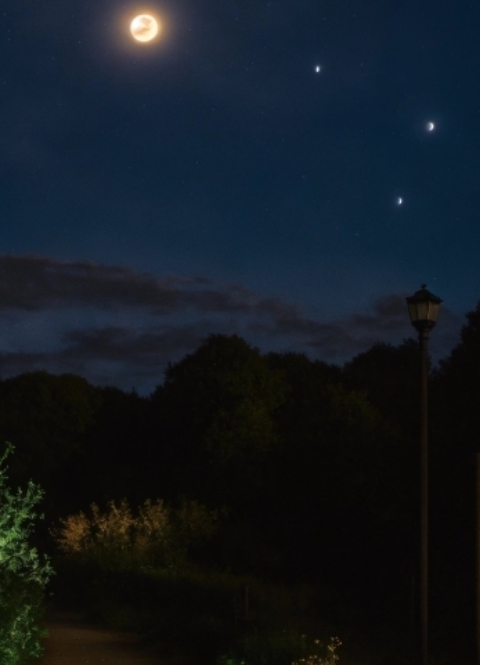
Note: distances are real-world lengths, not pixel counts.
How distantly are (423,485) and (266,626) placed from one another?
573 cm

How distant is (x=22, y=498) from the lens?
10.9 metres

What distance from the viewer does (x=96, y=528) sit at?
35.5 m

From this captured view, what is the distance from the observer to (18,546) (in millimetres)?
10792

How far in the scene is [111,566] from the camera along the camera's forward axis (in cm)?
3021

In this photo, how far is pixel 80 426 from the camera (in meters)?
62.9

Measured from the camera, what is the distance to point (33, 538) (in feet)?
155

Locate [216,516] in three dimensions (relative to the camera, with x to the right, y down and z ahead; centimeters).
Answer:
(-84, 652, 3569)

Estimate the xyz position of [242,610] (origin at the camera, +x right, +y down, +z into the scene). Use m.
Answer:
(0.05, 5.02, 18.22)

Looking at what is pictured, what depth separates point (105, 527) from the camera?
3392 centimetres

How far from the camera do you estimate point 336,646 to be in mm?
13342

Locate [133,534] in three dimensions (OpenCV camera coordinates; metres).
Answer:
(-3.59, 6.79, 33.77)

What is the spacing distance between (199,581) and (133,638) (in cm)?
200

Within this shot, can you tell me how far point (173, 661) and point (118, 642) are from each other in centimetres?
342

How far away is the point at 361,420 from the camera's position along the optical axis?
38865 millimetres
